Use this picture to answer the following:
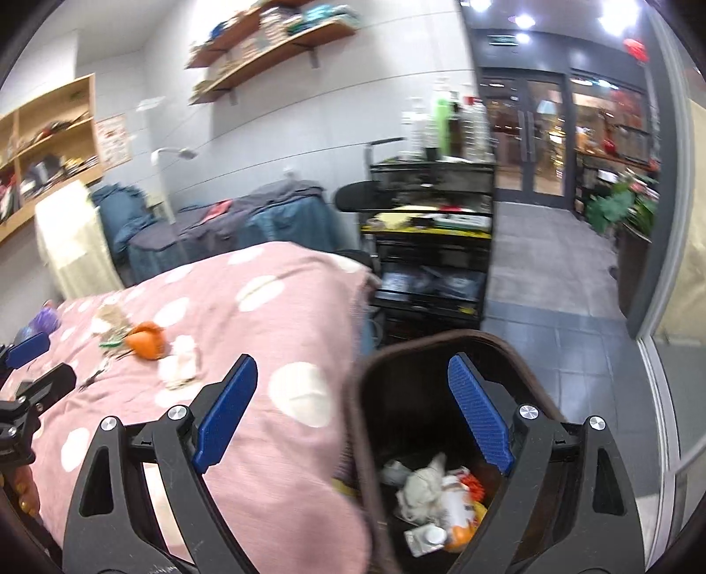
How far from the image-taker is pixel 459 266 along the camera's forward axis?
74.5cm

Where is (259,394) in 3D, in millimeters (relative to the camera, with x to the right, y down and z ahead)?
(-83, 95, 213)

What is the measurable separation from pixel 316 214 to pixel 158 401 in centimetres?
104.7

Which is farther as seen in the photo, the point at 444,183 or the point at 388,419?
the point at 444,183

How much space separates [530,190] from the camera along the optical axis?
327.9 cm

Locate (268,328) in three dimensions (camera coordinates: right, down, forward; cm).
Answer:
(-10.2, 5.1, 30.6)

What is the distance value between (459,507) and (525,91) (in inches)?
175.78

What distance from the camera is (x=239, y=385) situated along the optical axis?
0.303 ft

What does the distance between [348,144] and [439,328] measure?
94.8cm

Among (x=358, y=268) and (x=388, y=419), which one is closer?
(x=388, y=419)

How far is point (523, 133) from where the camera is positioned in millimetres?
2914

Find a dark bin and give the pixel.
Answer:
[366,398]

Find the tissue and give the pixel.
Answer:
(181, 364)

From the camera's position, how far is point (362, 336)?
426 mm

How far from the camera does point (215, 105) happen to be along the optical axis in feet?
4.63

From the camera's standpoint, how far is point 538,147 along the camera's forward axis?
2891mm

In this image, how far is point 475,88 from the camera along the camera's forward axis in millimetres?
783

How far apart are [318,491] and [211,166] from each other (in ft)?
7.17
